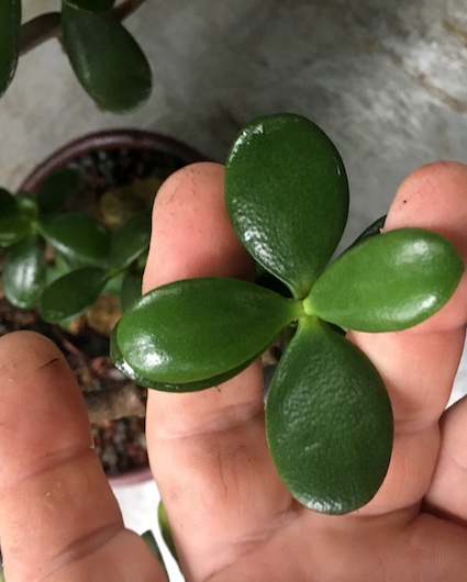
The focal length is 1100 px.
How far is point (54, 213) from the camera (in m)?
0.26
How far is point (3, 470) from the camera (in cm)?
21.3
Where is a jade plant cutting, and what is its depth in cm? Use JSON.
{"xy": [312, 312], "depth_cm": 19.3}
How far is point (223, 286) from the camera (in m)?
0.19
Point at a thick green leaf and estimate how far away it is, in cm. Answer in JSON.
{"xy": [327, 421], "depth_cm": 18.8}
